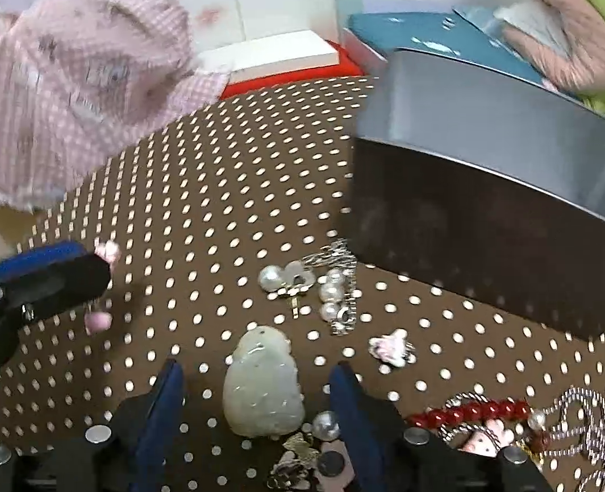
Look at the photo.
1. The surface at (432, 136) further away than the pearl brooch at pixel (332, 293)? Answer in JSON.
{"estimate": false}
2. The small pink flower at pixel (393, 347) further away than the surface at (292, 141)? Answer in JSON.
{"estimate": false}
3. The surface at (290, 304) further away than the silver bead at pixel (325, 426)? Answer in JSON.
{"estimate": true}
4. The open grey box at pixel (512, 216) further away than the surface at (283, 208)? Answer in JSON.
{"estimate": false}
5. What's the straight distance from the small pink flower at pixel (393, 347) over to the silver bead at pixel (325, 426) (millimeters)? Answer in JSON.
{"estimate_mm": 40}
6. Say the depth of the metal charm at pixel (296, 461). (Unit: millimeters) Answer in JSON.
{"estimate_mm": 110}
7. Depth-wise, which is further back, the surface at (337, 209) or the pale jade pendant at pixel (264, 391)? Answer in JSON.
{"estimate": "surface at (337, 209)"}
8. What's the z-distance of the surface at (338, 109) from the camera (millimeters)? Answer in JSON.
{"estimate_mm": 245}
